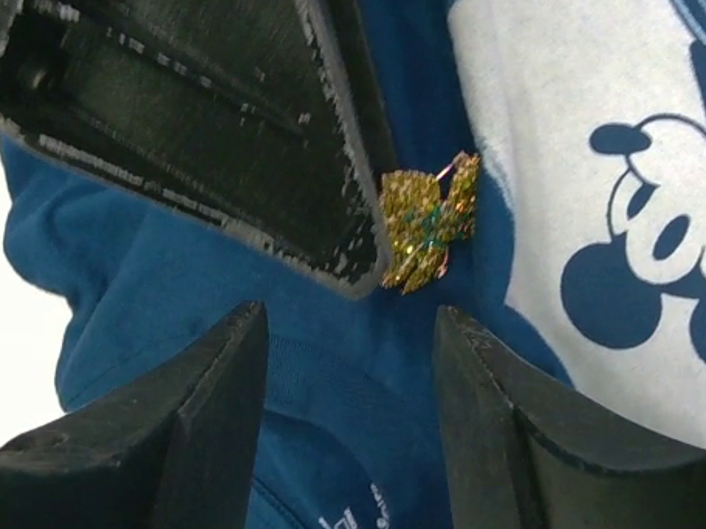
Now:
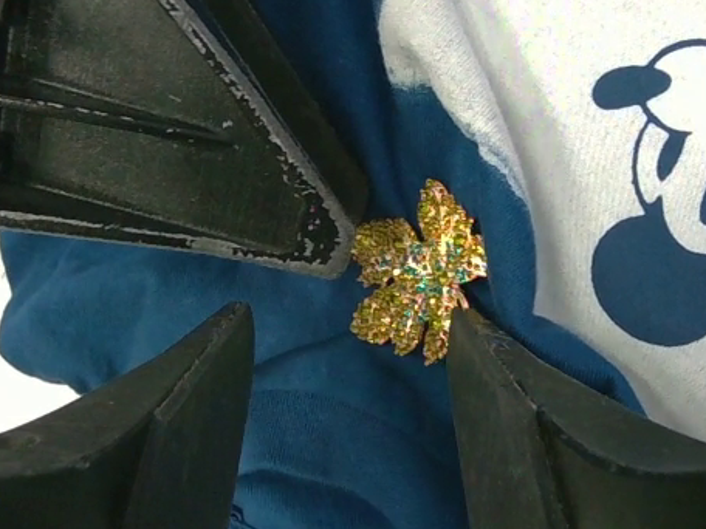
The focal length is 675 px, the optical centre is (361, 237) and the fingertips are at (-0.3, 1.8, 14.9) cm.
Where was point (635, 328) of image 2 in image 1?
[587, 330]
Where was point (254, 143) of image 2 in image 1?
[325, 145]
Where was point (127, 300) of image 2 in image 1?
[132, 218]
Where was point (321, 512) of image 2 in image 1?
[295, 440]
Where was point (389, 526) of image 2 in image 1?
[355, 462]
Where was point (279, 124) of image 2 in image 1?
[356, 136]
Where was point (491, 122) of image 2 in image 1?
[501, 144]
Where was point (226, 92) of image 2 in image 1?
[316, 87]
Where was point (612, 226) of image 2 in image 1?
[583, 247]
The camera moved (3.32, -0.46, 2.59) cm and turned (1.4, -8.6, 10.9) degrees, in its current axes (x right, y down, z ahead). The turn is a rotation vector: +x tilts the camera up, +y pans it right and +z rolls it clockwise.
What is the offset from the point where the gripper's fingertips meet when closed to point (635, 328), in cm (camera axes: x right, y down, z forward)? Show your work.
Match in image 1: (587, 330)
Lens distortion: small
Corrected for the turn = (587, 330) rotated by (-1.4, 8.6, -10.9) degrees = (723, 296)
Parallax in x = 723 − 635 = 88 px
Pixels from centre = 723 − 361 = 362 px
Depth = (focal length × move right − pixels from centre × move ahead) / parallax = (675 × 3.32 − 362 × 2.59) / 88 = (2241 − 937.58) / 88 = 1303.42 / 88 = 14.8 cm
Right of the camera = (x − centre x) × depth / focal length = (635 − 361) × 14.8 / 675 = 6.0 cm
Down from the camera = (y − centre y) × depth / focal length = (328 − 237) × 14.8 / 675 = 2.0 cm
From the fingertips = (right, down, depth) − fingertips = (6.0, 2.0, 14.8) − (-0.3, 1.8, 14.9) = (6.3, 0.2, -0.1) cm
Is that point where the fingertips would close? no
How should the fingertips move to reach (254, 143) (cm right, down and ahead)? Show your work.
Match in image 1: (325, 145)
Lens distortion: small
Corrected for the turn = (325, 145) rotated by (-1.4, 8.6, -10.9) degrees = (411, 160)
Parallax in x = 411 − 254 = 157 px
Pixels from centre = 411 − 361 = 50 px
Depth = (focal length × move right − pixels from centre × move ahead) / parallax = (675 × 3.32 − 50 × 2.59) / 157 = (2241 − 129.5) / 157 = 2111.5 / 157 = 13.4 cm
Right of the camera = (x − centre x) × depth / focal length = (254 − 361) × 13.4 / 675 = -2.1 cm
Down from the camera = (y − centre y) × depth / focal length = (143 − 237) × 13.4 / 675 = -1.9 cm
From the fingertips = (right, down, depth) − fingertips = (-2.1, -1.9, 13.4) − (-0.3, 1.8, 14.9) = (-1.8, -3.7, -1.5) cm
Is that point where the fingertips would close? no
